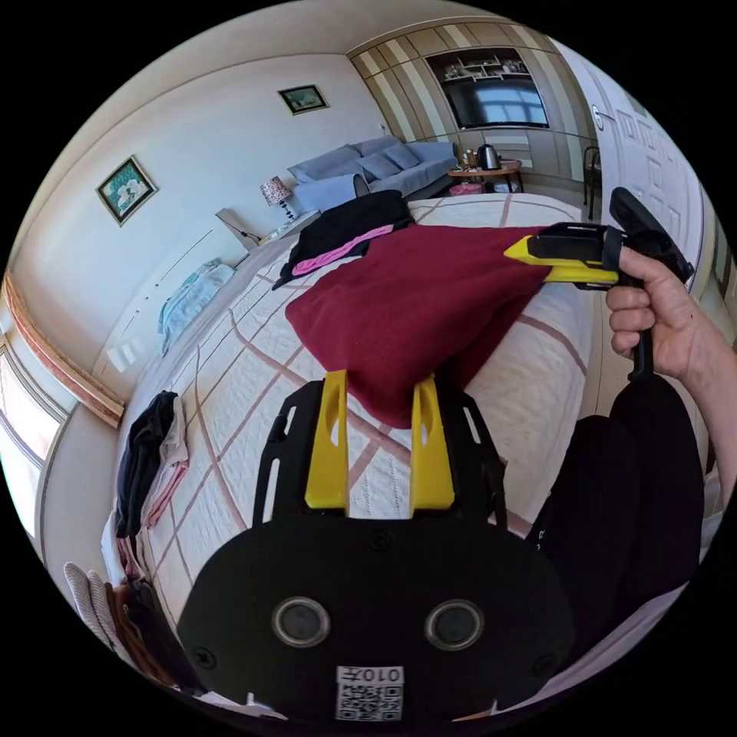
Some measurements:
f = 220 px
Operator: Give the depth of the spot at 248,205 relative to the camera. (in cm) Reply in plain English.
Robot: Roughly 149.3 centimetres.
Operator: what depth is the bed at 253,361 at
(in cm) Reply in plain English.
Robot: 38.1 centimetres or so.
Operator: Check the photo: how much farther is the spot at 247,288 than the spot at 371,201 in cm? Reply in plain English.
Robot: Approximately 28.7 centimetres.
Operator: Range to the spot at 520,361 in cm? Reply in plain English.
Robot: It's about 18.2 centimetres away.
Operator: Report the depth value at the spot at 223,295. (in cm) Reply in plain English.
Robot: It's 98.9 centimetres away.
